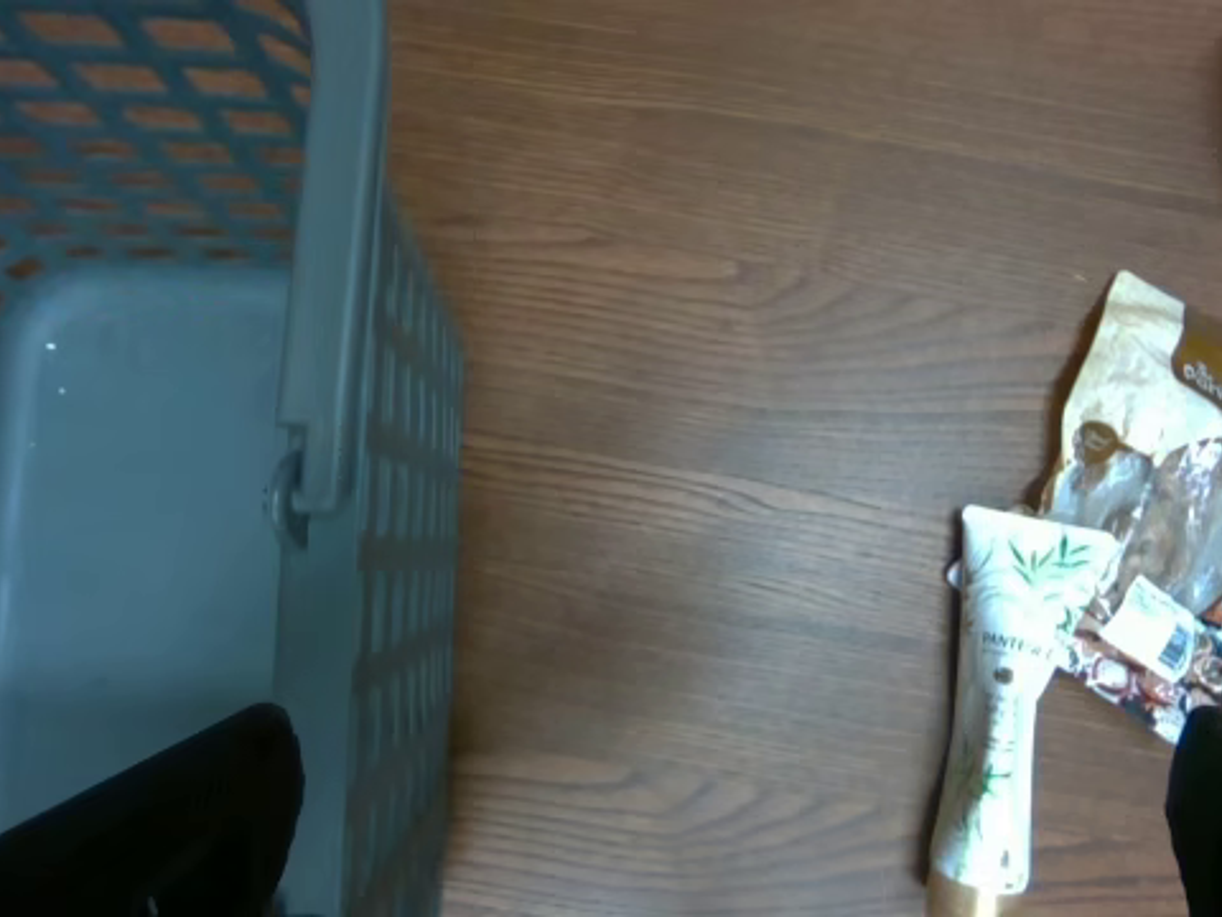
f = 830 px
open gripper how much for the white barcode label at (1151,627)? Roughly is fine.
2 inches
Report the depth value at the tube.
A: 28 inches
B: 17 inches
B
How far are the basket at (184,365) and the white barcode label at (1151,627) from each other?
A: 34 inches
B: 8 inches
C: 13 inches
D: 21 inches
D
